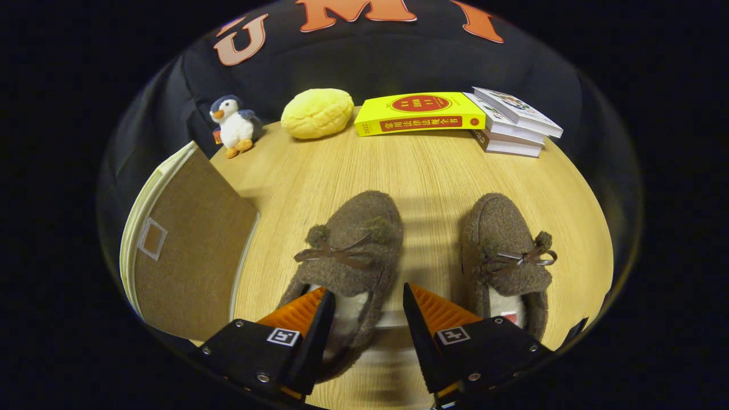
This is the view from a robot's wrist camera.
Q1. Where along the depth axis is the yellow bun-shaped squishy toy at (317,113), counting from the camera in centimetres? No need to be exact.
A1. 32

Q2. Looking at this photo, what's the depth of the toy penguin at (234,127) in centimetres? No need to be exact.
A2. 37

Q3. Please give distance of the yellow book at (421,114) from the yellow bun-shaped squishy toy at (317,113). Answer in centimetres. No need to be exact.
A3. 21

